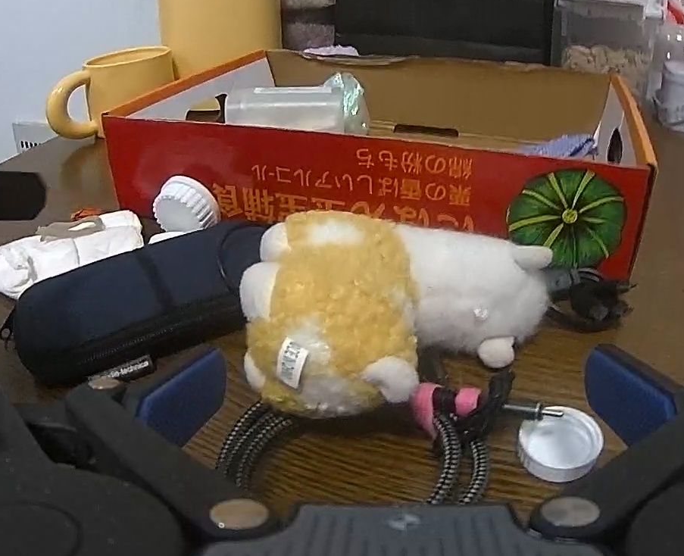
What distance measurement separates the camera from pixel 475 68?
443 mm

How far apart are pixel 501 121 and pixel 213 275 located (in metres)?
0.314

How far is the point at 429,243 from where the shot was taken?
0.713 ft

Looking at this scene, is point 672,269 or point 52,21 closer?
point 672,269

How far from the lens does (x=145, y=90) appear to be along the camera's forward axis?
20.02 inches

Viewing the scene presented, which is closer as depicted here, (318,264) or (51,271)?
(318,264)

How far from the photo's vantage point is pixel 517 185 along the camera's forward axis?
0.256 meters

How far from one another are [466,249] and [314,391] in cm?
8.9

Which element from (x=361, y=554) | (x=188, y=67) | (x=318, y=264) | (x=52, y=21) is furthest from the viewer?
(x=52, y=21)

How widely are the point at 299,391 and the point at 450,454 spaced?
0.172 feet

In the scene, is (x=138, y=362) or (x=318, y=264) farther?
(x=138, y=362)

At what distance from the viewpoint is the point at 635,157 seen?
0.853 feet

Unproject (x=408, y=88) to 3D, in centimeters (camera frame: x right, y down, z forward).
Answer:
(5.7, -16.6, 47.6)

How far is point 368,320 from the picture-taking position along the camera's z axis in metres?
0.167

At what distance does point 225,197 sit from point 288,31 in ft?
1.417

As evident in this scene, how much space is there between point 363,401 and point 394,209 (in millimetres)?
143

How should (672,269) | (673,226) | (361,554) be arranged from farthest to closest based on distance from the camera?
(673,226)
(672,269)
(361,554)

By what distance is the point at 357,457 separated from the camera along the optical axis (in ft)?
0.647

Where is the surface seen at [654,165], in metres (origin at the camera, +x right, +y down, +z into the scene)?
(0.145, -0.050, 0.230)

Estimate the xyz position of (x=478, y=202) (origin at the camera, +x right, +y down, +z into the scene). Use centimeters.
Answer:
(6.6, -3.6, 26.9)

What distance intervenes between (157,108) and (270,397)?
276mm

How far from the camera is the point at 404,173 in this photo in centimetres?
27.5

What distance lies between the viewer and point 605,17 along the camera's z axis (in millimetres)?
489
